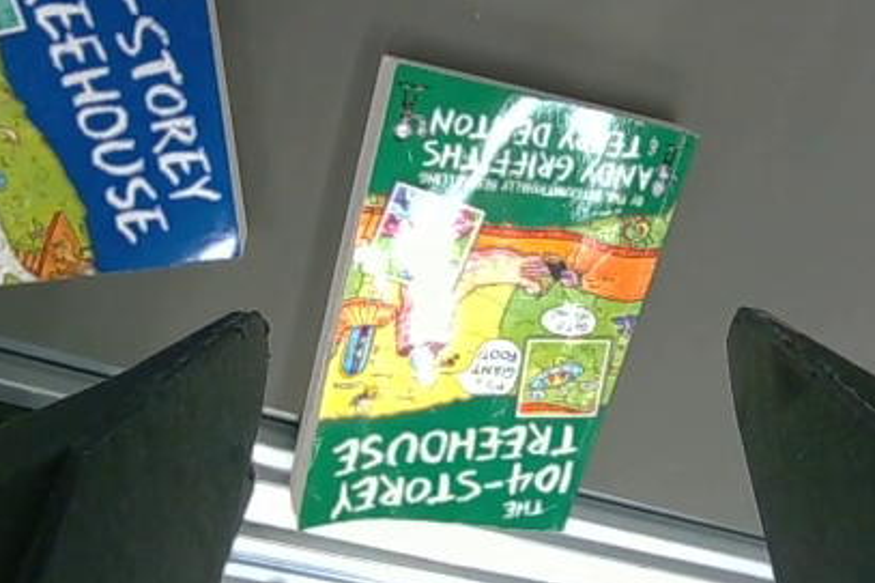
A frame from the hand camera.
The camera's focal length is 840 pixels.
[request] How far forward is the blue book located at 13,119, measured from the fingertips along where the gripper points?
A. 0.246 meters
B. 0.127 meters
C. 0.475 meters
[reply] B.
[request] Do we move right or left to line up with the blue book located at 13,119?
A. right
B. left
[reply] B.
